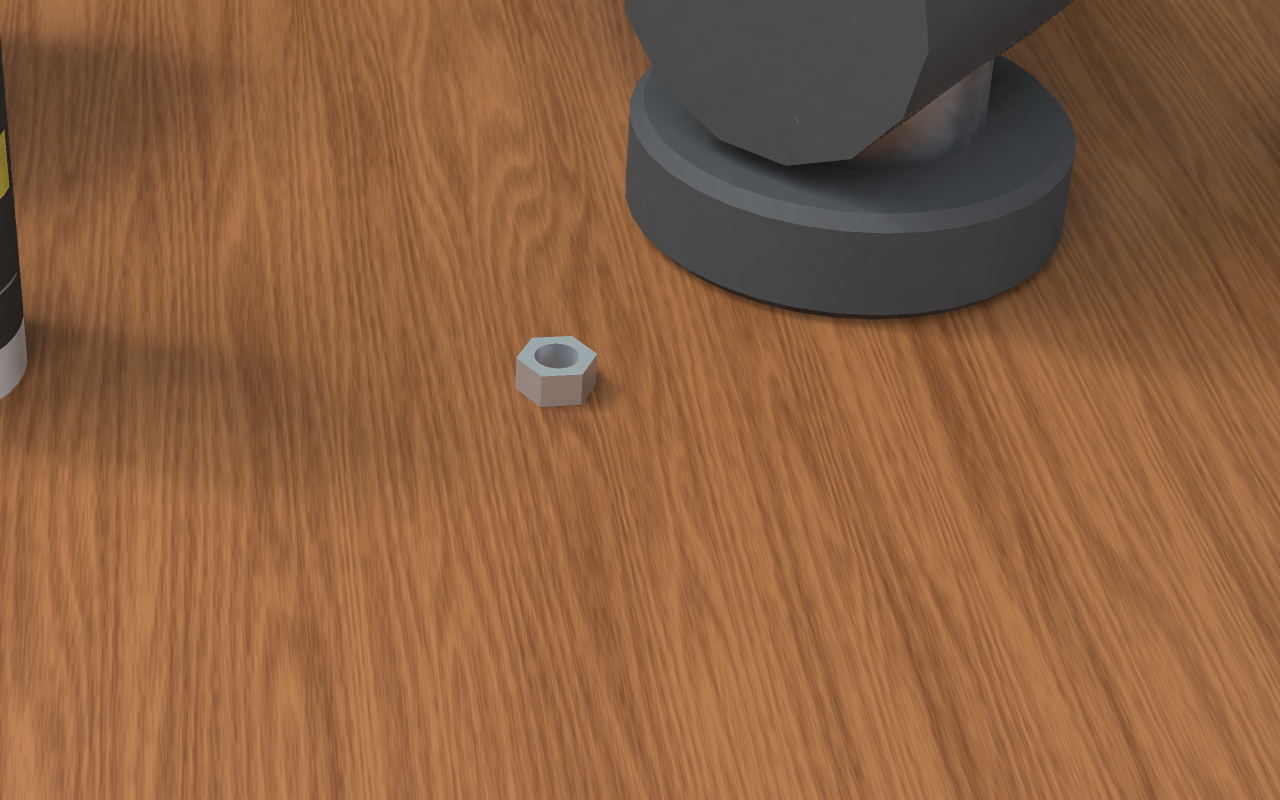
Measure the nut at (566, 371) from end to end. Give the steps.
Real size ≈ 2.1 cm
Edge pixels: (516, 371), (595, 371)
Size in the image = 595 - 516 = 79 px
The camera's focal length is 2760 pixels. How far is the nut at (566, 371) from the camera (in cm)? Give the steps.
Depth = focal length × real size / size in the image = 2760 × 2.1 / 79 = 73.4 cm
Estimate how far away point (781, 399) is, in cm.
75.5
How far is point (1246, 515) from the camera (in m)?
0.722
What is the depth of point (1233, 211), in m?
0.856
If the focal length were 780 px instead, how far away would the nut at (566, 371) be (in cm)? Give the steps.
Depth = focal length × real size / size in the image = 780 × 2.1 / 79 = 20.7 cm
